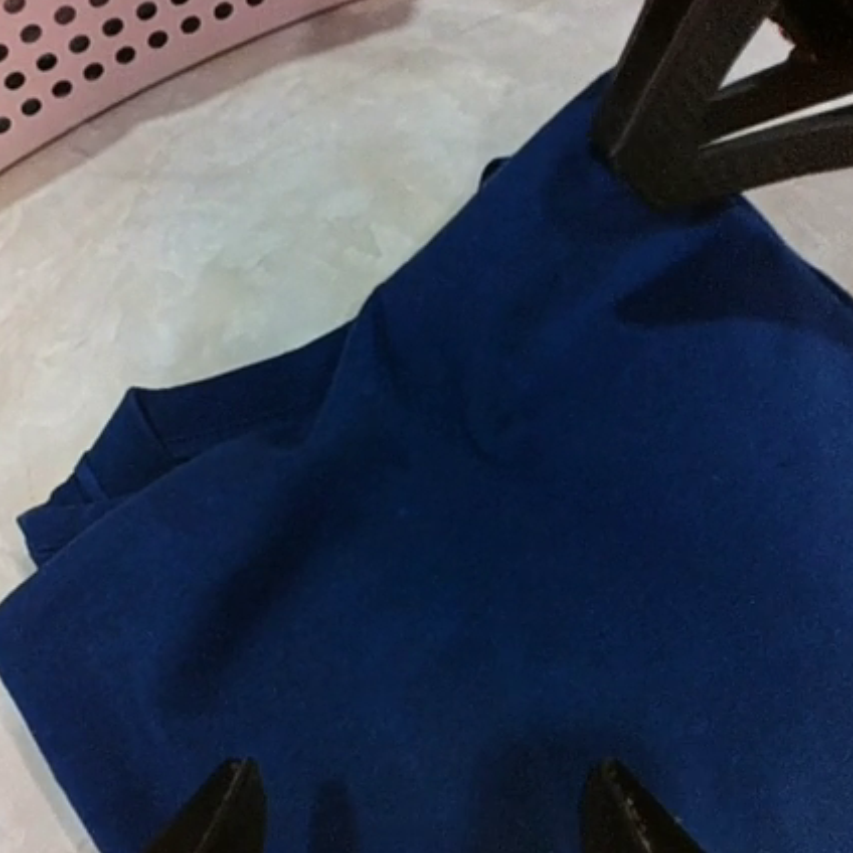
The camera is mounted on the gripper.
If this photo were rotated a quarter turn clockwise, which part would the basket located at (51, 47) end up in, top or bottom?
Top.
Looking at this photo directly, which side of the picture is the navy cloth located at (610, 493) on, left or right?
Right.
